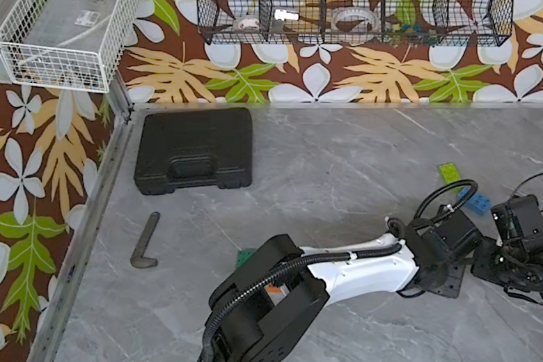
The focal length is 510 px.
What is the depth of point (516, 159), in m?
1.133
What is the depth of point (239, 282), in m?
0.553
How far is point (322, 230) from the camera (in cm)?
103.0
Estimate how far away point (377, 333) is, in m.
0.893
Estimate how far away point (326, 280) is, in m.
0.542
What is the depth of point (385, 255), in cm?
63.0
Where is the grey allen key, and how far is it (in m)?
(138, 259), 0.969 m
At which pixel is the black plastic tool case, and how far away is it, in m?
(170, 154), 1.059 m
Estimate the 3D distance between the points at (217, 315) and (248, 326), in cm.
4.4
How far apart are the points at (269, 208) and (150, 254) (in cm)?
24.7
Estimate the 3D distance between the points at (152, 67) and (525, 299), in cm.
92.3
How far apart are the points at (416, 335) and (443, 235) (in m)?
0.246
